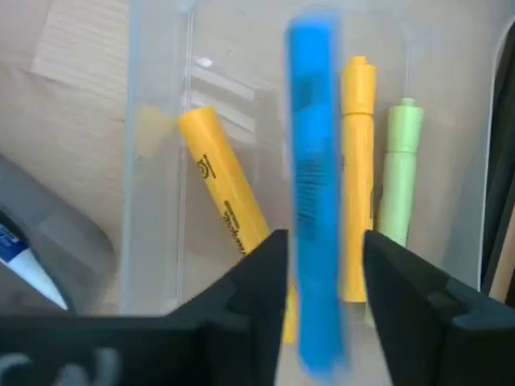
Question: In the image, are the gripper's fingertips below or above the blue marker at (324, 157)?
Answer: In the image, the gripper's fingertips are below the blue marker at (324, 157).

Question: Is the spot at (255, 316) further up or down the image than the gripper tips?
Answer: In the image, the spot at (255, 316) appears further down.

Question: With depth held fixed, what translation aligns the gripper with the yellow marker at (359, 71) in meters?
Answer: Needs 0.020 metres right and 0.052 metres up to point at the yellow marker at (359, 71).

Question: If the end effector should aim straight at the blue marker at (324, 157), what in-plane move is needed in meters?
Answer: I'd say 0.001 metres left and 0.027 metres up.

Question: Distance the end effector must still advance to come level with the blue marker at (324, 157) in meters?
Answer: Still 0.014 metres.

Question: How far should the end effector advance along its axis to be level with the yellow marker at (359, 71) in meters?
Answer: The yellow marker at (359, 71): 0.082 metres.

